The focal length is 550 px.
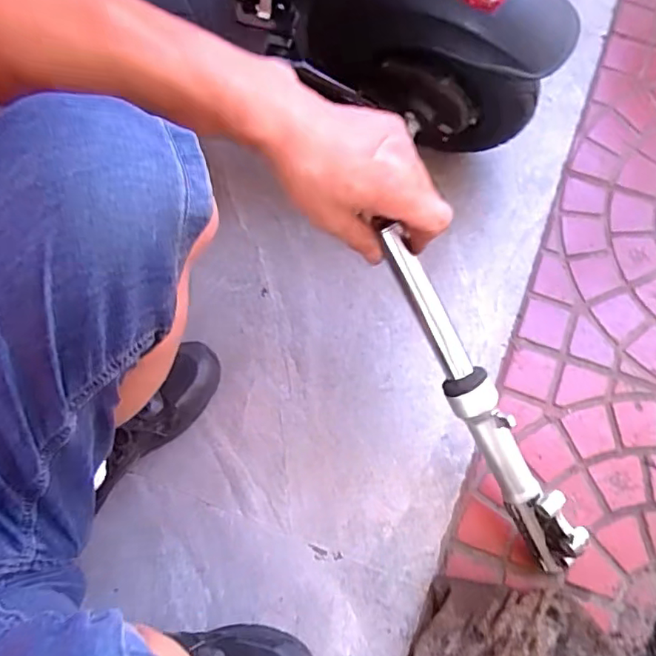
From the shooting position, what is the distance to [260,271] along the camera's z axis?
0.744 metres

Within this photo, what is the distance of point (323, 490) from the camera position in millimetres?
619

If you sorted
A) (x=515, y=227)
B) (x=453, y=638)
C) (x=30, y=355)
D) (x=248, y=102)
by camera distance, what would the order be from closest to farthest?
(x=30, y=355) → (x=248, y=102) → (x=453, y=638) → (x=515, y=227)

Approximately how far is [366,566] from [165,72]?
19.24 inches

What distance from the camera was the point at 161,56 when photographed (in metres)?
0.361

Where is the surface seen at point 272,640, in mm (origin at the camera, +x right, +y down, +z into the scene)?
(-56, 323, 549)

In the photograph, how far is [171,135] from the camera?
0.340m

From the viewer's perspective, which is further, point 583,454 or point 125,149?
point 583,454

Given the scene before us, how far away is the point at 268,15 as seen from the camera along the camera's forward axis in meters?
0.606

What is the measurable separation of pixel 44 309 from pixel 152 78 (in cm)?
16.0

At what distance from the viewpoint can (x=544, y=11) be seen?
49.7 cm

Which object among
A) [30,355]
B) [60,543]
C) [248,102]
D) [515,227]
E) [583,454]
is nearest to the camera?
[30,355]

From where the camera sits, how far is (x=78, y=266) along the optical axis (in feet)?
1.004

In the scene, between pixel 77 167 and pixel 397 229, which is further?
pixel 397 229

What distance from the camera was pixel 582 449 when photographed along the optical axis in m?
0.591

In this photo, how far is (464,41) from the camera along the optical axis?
512mm

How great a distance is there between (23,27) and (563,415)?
1.909 feet

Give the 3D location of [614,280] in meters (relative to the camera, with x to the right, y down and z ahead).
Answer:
(0.359, -0.059, 0.657)

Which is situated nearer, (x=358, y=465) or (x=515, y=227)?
(x=358, y=465)

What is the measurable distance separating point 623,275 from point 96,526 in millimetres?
712

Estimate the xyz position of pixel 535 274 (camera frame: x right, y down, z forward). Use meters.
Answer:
(0.260, -0.066, 0.665)

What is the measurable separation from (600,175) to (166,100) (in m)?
0.577

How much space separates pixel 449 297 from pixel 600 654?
1.395 feet
